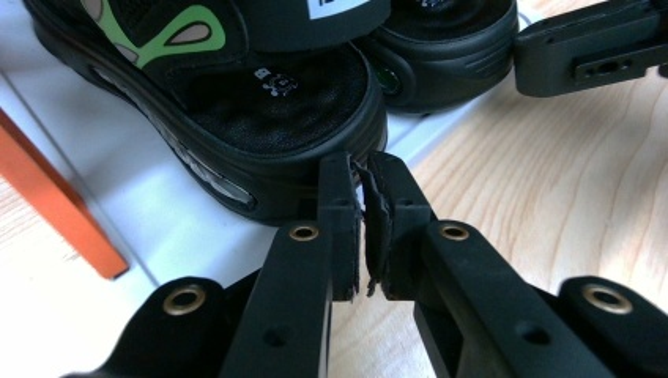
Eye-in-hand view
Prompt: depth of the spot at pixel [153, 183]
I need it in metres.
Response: 0.121 m

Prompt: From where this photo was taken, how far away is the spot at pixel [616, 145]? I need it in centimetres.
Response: 17.0 cm

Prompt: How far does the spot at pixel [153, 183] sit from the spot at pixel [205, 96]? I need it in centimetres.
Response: 4.0 cm

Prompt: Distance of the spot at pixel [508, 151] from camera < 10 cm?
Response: no

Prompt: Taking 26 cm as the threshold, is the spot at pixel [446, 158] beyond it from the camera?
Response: no

